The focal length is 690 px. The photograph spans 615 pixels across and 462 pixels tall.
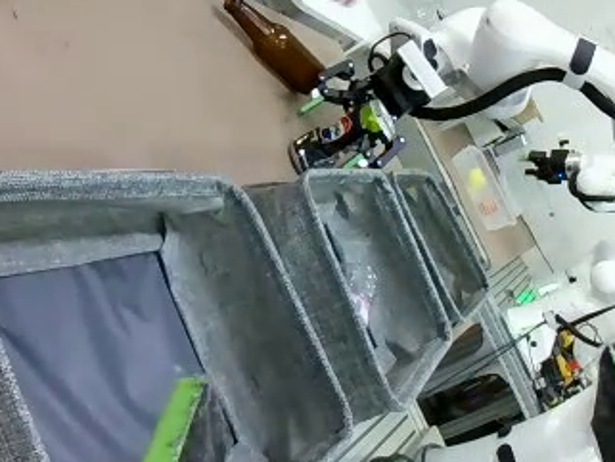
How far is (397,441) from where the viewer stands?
3.547ft

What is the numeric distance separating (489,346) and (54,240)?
1.758 meters

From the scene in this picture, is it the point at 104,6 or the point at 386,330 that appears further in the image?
the point at 386,330

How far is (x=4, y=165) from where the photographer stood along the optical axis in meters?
0.441

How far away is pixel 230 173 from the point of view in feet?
2.357

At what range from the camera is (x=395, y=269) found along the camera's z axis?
82.7cm

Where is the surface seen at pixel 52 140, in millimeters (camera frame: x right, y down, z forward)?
(-191, -66, 495)

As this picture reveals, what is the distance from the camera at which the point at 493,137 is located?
2.745m

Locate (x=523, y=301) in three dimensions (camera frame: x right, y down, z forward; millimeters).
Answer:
(719, 240, 2232)

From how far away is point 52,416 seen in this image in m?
0.378

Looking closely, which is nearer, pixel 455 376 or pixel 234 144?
pixel 234 144

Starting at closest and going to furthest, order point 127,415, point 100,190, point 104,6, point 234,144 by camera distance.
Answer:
point 100,190 < point 127,415 < point 104,6 < point 234,144

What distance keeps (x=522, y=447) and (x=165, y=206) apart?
742mm

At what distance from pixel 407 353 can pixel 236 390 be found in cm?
30.4

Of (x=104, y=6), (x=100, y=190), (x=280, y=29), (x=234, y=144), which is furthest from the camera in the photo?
(x=280, y=29)

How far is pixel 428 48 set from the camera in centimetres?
90.5

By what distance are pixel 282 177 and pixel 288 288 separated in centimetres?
30.9

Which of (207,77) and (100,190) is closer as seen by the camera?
(100,190)

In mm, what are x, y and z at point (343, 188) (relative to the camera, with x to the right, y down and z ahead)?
(42, -49, 803)

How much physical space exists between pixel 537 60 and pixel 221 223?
1.807ft

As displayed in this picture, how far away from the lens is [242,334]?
548 millimetres

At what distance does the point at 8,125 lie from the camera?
0.461m

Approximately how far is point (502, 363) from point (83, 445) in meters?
1.774
